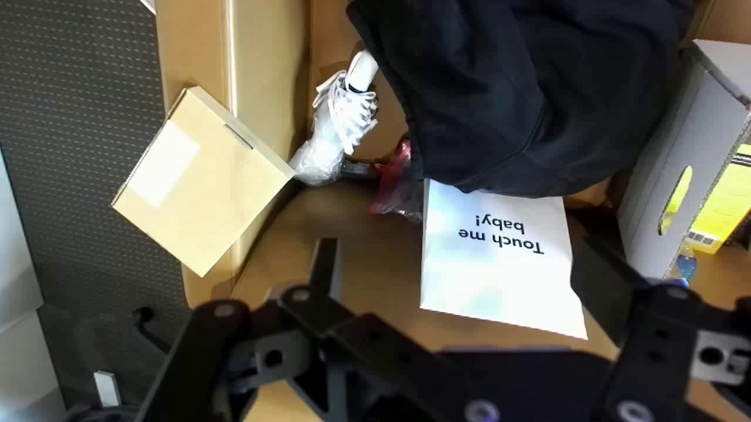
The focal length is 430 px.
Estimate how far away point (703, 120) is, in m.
0.514
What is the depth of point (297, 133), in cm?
78.4
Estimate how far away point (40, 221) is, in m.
1.590
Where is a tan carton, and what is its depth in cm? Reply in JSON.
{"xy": [202, 181], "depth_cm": 56.3}
